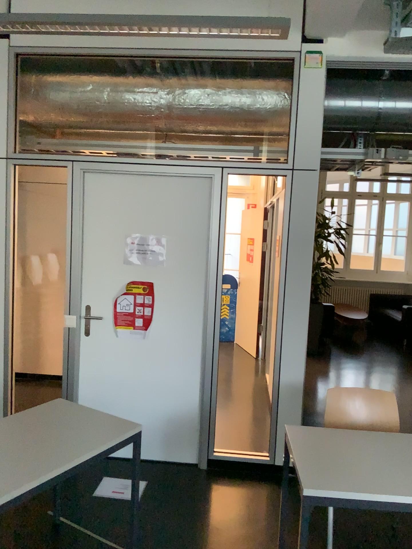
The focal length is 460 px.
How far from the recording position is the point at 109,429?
2197mm

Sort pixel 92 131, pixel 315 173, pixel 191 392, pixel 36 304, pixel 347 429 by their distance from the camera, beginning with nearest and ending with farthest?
pixel 347 429, pixel 315 173, pixel 191 392, pixel 92 131, pixel 36 304

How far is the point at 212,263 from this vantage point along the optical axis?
10.3 feet

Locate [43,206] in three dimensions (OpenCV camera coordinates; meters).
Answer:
(-1.72, -0.66, 4.84)

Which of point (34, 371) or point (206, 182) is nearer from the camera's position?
point (206, 182)

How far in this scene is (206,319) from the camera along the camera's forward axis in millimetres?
3195

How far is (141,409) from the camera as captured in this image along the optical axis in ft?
11.0

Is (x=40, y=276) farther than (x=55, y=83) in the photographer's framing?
Yes

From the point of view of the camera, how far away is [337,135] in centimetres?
388

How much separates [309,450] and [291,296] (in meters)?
1.23

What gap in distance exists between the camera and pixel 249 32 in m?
2.21

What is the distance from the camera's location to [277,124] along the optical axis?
345 cm

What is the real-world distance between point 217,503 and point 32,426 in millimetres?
1336

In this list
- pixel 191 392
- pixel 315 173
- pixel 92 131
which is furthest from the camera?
pixel 92 131

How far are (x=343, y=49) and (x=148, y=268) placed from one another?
195 cm

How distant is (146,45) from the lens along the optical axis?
2.44 m

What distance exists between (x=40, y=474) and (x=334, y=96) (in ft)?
9.87

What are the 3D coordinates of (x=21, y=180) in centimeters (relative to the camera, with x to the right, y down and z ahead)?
(-178, -86, 443)

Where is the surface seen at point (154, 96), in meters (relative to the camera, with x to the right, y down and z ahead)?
(-0.38, -1.28, 3.41)

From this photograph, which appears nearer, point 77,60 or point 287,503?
point 287,503

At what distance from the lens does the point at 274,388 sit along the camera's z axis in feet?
10.6

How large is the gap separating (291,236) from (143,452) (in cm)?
190

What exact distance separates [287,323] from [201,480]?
1.21 metres
